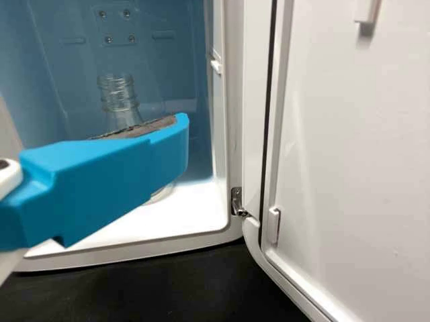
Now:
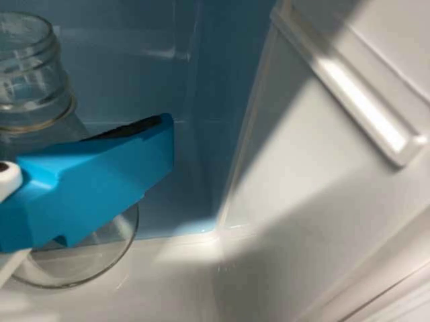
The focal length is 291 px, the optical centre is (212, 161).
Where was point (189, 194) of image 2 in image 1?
[197, 168]
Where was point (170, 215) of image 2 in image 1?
[186, 178]
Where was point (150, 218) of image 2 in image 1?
[174, 180]
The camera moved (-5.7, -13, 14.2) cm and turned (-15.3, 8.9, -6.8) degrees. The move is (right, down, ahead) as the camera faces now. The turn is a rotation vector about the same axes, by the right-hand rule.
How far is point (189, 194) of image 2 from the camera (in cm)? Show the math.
In image 1: (197, 168)
Lens distortion: small
Without the rotation = (197, 168) rotated by (15.3, -8.9, 6.8) degrees = (154, 83)
Parallax in y = 83 - 194 = -111 px
Pixels from centre = 83 - 161 = -78 px
Depth = (focal length * move down - pixels from centre * move ahead) / parallax = (291 * (-13) - (-78) * 14.2) / (-111) = (-3783 - (-1107.6)) / (-111) = -2675.4 / (-111) = 24.1 cm
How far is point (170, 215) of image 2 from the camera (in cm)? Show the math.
In image 1: (186, 178)
Lens distortion: small
Without the rotation = (186, 178) rotated by (15.3, -8.9, 6.8) degrees = (141, 93)
Parallax in y = 93 - 215 = -122 px
Pixels from centre = 93 - 161 = -68 px
Depth = (focal length * move down - pixels from centre * move ahead) / parallax = (291 * (-13) - (-68) * 14.2) / (-122) = (-3783 - (-965.6)) / (-122) = -2817.4 / (-122) = 23.1 cm
